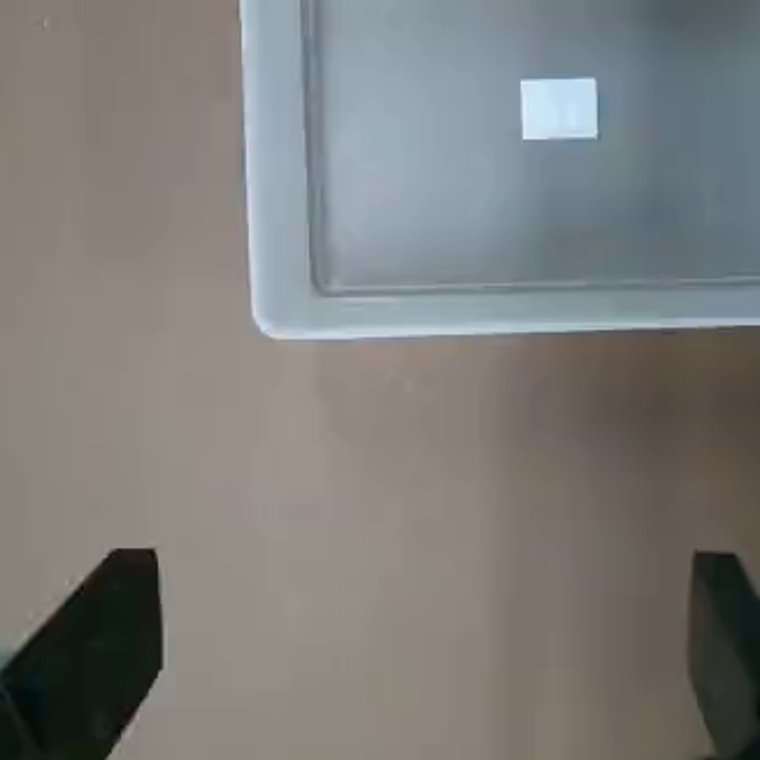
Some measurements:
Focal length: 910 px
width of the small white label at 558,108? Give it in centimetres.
4.5
